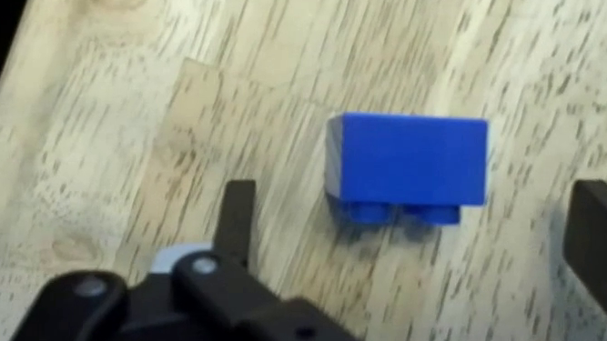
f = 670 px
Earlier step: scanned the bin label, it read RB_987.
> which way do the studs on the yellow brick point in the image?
The brick is blue; its studs point down.
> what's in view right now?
A blue toy brick on a wooden surface, with black gripper parts at the edges.
> Next: point (389, 157) or point (580, 155), which is closer to the camera?
Point (389, 157).
> How far away does the blue block at pixel (411, 160) sit from the point where this was shot? A rough figure will do.
148mm.
> Please determine whether point (364, 117) is closer to the camera than point (50, 165).
Yes.
> Distance of the blue block at pixel (411, 160) relative to point (580, 155)? A rough figure will do.
56mm.
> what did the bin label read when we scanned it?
The bin label read RB_987.
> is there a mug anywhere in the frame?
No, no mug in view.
